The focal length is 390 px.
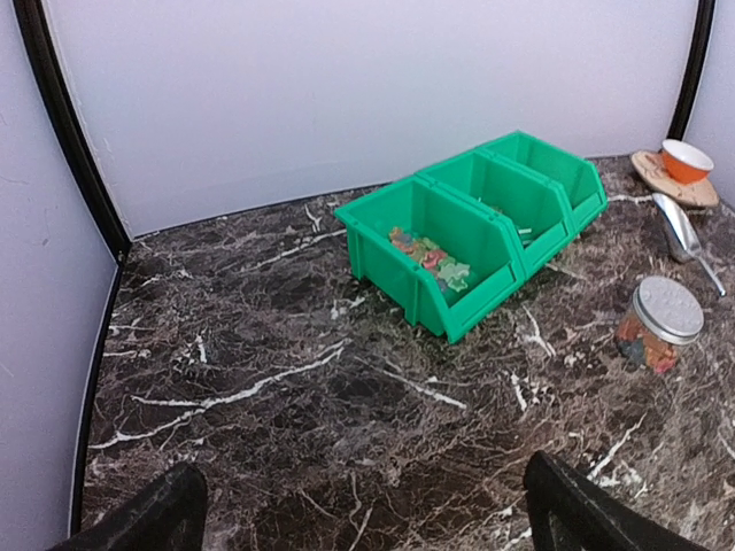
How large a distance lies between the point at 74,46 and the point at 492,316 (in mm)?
636

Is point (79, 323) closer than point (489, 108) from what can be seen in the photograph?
Yes

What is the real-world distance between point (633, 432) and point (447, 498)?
18.9 centimetres

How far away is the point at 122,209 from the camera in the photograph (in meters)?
0.554

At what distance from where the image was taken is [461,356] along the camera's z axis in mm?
371

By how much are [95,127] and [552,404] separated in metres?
0.668

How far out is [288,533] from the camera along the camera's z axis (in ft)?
0.844

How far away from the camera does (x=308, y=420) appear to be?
1.087 ft

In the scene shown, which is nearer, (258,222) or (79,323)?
(79,323)

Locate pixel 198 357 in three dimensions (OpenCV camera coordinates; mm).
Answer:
(-170, 86, 388)

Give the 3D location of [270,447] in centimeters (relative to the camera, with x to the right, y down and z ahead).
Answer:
(-7.6, 14.7, 31.3)

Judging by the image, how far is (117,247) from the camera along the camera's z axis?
570 millimetres

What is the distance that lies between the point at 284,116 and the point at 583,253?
0.459m

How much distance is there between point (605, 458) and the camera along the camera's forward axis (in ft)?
0.896

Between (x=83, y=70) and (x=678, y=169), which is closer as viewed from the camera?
(x=83, y=70)

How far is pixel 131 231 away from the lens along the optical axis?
58.5 cm

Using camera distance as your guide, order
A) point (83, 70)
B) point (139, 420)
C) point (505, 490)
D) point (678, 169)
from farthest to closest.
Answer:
point (678, 169), point (83, 70), point (139, 420), point (505, 490)

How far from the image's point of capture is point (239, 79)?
1.571ft

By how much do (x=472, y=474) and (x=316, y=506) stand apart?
0.419ft

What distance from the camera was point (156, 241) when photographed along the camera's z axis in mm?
546

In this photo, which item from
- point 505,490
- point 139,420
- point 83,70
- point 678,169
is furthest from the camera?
point 678,169

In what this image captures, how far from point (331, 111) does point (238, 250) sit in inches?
9.53

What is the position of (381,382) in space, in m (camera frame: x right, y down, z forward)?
(0.022, 0.098, 0.357)
